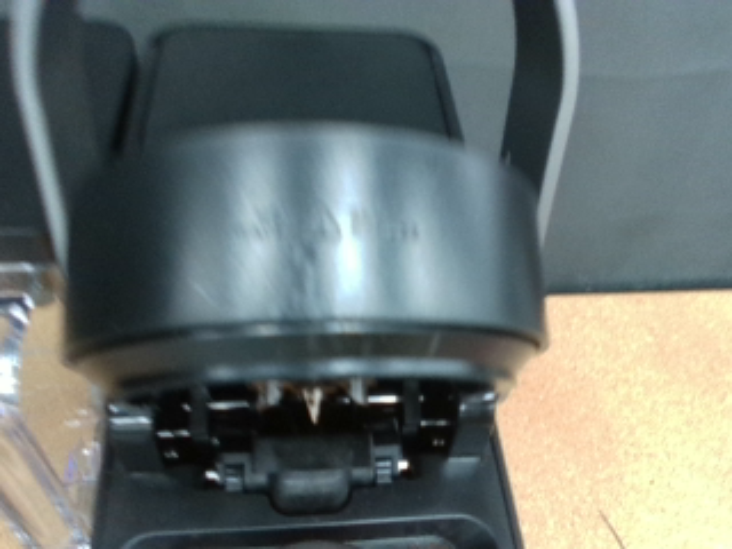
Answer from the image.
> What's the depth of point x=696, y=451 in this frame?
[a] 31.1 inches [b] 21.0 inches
[b]
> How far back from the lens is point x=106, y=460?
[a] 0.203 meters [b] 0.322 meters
[a]
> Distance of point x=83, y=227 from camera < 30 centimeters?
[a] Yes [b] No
[a]
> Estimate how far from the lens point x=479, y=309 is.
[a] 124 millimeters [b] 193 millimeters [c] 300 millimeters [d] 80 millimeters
[a]
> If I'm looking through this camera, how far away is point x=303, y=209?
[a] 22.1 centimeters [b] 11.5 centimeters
[b]
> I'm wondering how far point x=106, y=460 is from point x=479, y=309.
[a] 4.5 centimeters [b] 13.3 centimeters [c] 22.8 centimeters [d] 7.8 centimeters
[b]
